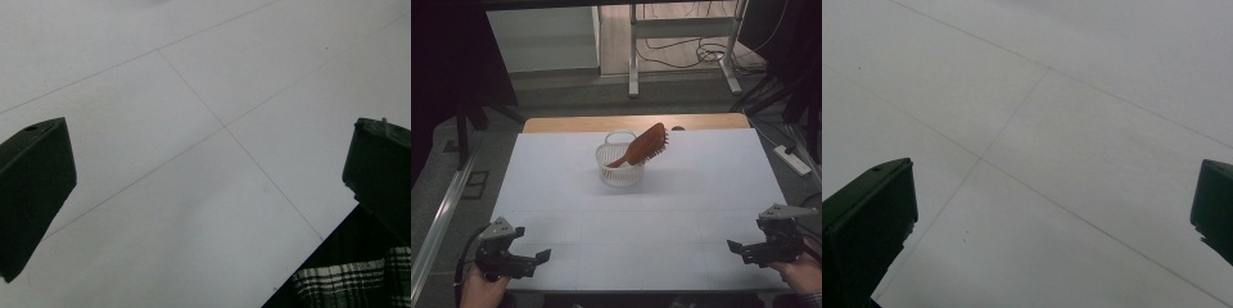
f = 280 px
- which one is more distant the spot at pixel (383, 27) or the plaid sleeve at (369, 282)
A: the plaid sleeve at (369, 282)
B: the spot at pixel (383, 27)
- B
- For this image, is the spot at pixel (189, 160) less than 370 mm away from the camera?
A: Yes
B: No
- A
- Depth of the spot at pixel (7, 239) from the viewer?
A: 60 mm
B: 33 mm
- A
- Distance of the spot at pixel (163, 224) from the lens?
A: 176 mm
B: 850 mm
C: 387 mm
- A
- camera to the spot at pixel (224, 56) longer than camera to the spot at pixel (85, 149)?
A: Yes
B: No
- A
